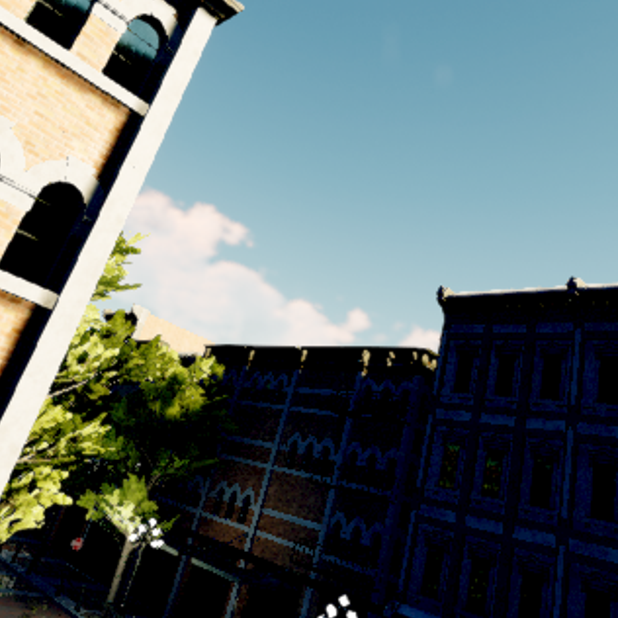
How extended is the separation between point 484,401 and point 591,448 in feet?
12.4

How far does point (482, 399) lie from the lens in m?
21.1

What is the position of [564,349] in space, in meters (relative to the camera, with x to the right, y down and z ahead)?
(7.94, 1.08, 19.64)

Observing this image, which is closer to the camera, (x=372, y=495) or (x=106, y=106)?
(x=106, y=106)

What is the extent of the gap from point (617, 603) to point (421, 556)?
19.6 ft

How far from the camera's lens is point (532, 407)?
19.9 m

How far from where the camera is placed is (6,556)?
33671mm

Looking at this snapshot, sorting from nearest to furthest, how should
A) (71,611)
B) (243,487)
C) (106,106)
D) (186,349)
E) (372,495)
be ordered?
(106,106) → (372,495) → (71,611) → (243,487) → (186,349)

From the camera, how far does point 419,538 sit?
69.9 feet

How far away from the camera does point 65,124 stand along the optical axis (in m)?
6.90

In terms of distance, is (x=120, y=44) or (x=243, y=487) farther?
(x=243, y=487)

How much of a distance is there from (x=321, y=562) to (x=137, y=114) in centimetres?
2083

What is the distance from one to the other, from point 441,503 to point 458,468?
46.5 inches

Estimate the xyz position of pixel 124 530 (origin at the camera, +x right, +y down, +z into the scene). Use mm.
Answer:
(-7231, 8365, 27340)

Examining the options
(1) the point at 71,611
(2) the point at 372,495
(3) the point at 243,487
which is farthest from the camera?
(3) the point at 243,487

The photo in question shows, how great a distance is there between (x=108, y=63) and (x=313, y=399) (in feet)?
73.1

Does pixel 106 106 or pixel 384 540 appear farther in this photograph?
pixel 384 540

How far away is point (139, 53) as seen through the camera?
302 inches

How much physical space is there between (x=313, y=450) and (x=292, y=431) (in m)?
1.79

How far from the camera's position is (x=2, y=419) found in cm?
644

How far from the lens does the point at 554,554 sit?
17925 mm

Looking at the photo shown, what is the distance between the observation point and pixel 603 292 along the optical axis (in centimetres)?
1861

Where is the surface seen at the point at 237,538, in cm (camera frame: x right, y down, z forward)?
(-290, 919, 2875)
